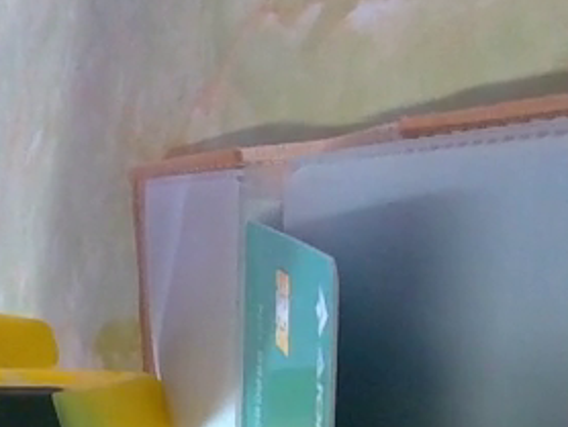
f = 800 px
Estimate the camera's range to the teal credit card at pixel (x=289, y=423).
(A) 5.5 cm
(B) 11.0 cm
B
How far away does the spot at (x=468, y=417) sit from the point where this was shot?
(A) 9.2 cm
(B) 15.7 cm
A
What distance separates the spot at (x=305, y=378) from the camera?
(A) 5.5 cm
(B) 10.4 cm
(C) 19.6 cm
B
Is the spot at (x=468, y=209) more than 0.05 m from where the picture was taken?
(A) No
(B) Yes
B
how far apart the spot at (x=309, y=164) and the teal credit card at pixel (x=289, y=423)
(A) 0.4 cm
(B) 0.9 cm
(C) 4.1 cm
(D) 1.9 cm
C
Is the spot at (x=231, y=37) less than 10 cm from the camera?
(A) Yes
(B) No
B
